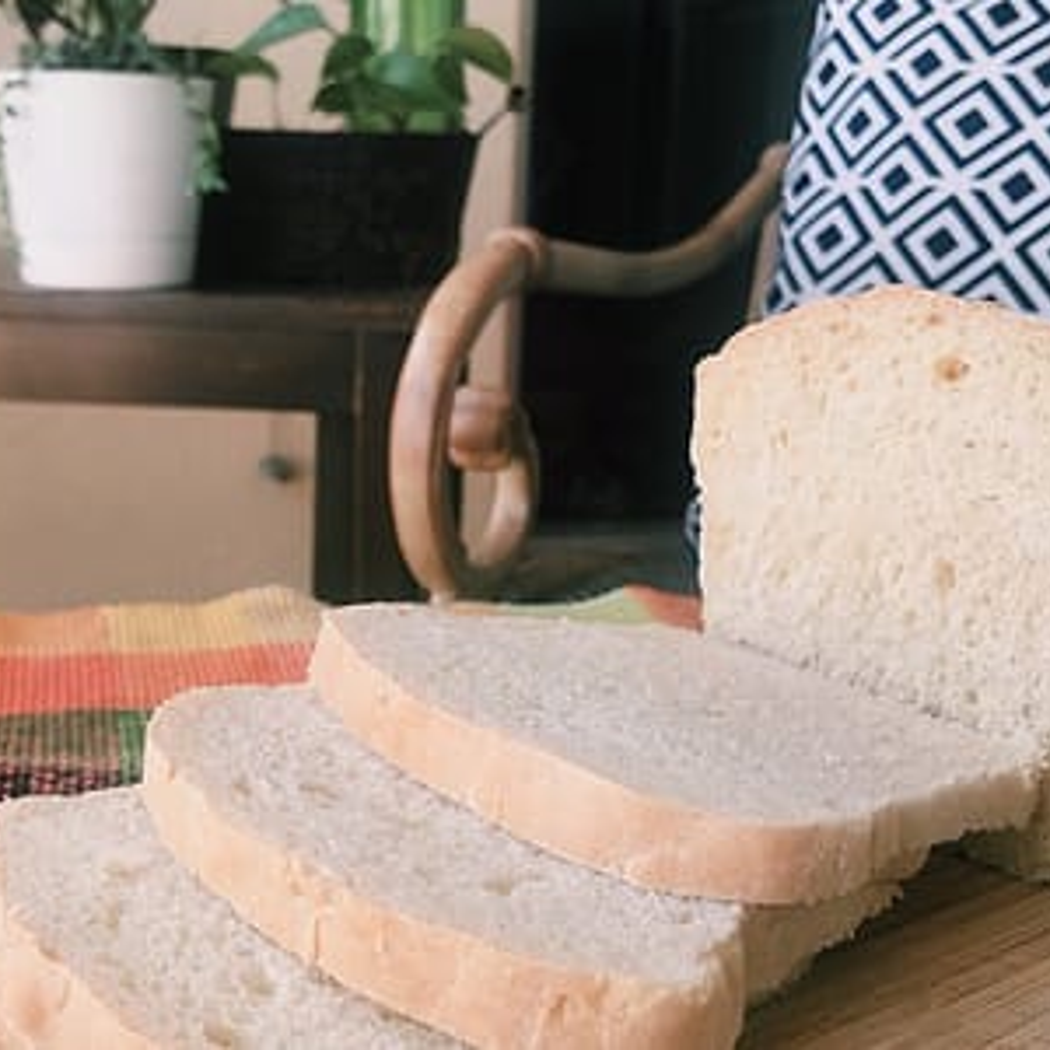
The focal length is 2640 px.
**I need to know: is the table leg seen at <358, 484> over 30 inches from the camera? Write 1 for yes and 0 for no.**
1

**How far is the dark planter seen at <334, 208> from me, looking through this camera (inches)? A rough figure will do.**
about 58 inches

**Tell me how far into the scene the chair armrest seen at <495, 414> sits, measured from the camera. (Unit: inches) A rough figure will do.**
about 52 inches

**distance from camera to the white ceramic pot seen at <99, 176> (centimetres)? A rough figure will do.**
about 142 centimetres

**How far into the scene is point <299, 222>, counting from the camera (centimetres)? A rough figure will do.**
about 148 centimetres

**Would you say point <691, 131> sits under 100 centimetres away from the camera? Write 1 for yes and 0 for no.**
0

